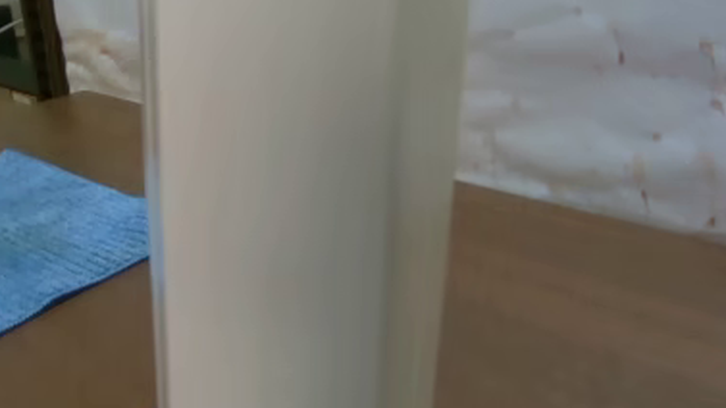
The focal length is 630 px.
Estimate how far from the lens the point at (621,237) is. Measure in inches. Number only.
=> 17.8
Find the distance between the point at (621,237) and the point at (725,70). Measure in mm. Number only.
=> 120
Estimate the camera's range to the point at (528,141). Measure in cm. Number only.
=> 50.0
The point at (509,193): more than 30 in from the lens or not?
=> no
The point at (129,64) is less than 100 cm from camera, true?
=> yes
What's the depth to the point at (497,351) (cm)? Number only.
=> 34.5
